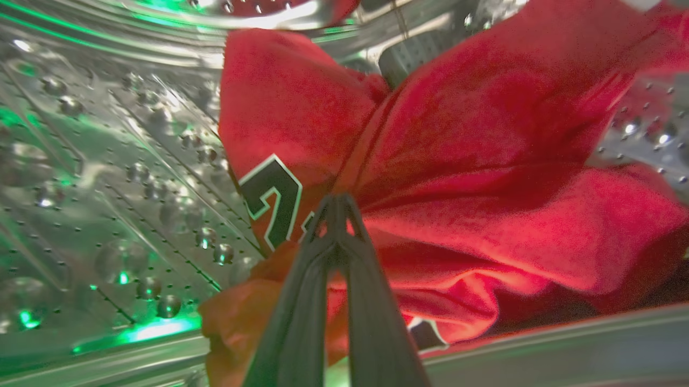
the point at x=218, y=238 range from camera: 19.7 cm
the point at x=205, y=256 range from camera: 18.9 cm
the point at x=205, y=256 → the point at x=218, y=238 length: 1.5 cm
